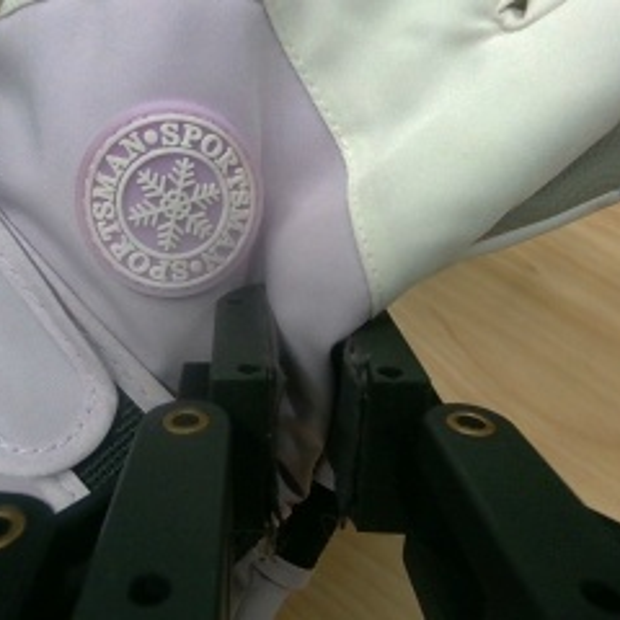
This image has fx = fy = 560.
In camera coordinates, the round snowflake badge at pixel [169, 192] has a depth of 8.0 cm.
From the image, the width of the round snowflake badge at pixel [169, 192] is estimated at 2.5 cm.
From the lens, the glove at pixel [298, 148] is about 8.0 cm away.
